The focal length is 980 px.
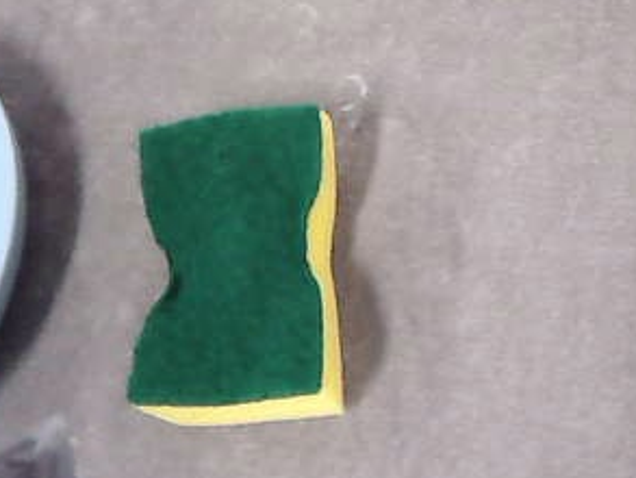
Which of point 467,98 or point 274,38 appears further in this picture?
point 274,38

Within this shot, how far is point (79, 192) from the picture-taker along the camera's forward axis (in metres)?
0.389

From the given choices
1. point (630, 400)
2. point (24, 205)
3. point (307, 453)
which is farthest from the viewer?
point (24, 205)

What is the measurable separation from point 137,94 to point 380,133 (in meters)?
0.104

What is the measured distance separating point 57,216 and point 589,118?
0.204 meters

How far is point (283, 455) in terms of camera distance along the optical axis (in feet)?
1.065

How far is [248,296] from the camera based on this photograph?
1.015 feet

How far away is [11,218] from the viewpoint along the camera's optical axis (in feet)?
1.181

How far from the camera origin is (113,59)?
40.4 cm

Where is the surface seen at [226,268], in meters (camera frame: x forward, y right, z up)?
(0.314, -0.029, -0.009)

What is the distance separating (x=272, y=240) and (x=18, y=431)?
0.125 m

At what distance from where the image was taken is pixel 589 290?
30.5cm

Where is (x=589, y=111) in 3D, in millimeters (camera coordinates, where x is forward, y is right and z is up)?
(324, 91, 43)

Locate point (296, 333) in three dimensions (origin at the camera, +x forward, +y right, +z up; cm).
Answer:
(30.1, -0.7, -2.9)

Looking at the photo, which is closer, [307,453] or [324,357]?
[324,357]

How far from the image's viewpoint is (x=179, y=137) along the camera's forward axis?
0.334 m

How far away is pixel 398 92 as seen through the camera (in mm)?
353

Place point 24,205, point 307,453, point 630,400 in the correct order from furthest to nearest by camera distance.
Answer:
point 24,205
point 307,453
point 630,400

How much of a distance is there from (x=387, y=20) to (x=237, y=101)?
2.52 inches

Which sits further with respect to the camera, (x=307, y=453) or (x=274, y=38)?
(x=274, y=38)

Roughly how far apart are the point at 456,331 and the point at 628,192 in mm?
72

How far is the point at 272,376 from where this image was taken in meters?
0.298

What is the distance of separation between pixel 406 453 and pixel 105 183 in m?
0.161
